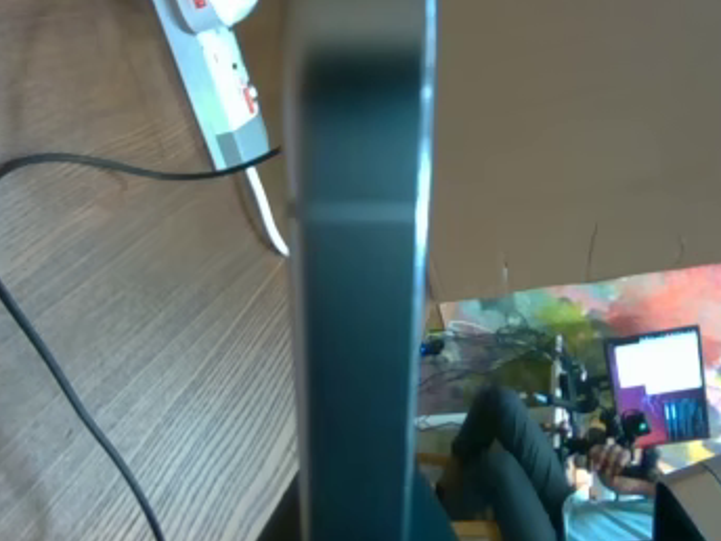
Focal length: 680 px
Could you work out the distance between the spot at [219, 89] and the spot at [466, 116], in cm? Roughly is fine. distance from the spot at [219, 89] to the spot at [466, 116] is roughly 42 centimeters
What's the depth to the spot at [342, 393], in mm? From where the picture was taken, the spot at [342, 393] is about 55 millimeters away.
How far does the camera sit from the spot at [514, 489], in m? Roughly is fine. The z-distance from the camera to the spot at [514, 489] is 1.61 meters.
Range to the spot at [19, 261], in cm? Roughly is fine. The estimated depth of the spot at [19, 261] from the camera is 33 centimeters.
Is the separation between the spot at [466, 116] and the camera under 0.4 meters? no
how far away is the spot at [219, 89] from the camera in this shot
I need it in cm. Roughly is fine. In camera coordinates, the spot at [219, 89] has a depth of 47 centimeters.
